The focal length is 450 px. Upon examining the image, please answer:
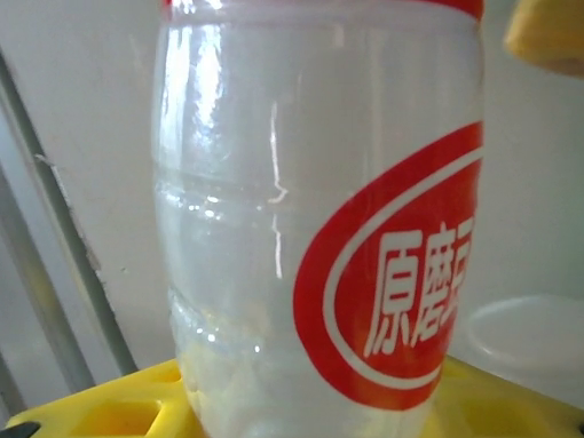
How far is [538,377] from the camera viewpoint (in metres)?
0.109

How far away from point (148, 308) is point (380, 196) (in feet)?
0.408

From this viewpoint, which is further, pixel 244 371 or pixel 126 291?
pixel 126 291

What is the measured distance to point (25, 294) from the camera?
6.23 inches

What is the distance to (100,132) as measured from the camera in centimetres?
14.2

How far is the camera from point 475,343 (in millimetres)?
128

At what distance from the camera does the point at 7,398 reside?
0.169 m

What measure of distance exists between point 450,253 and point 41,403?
17.1 cm

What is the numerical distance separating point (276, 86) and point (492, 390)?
0.199ft

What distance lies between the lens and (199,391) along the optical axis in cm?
6.1

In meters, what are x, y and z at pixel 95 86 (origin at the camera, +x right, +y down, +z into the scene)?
(-0.061, -0.041, 0.139)

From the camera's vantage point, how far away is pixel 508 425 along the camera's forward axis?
0.070 meters

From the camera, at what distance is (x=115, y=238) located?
0.491 ft

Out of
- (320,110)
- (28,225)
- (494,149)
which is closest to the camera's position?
(320,110)

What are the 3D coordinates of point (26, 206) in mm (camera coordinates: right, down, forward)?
(-89, -4, 151)

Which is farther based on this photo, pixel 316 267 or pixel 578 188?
pixel 578 188

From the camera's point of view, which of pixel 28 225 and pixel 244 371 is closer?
pixel 244 371

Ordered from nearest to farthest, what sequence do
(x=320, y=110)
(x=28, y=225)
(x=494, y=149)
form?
(x=320, y=110), (x=494, y=149), (x=28, y=225)

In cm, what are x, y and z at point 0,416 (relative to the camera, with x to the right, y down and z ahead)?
(-11.0, 7.4, 17.0)

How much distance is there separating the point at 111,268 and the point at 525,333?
0.129m

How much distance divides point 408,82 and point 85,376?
161mm

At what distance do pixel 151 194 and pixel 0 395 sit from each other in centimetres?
10.0

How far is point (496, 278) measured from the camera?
0.140 metres
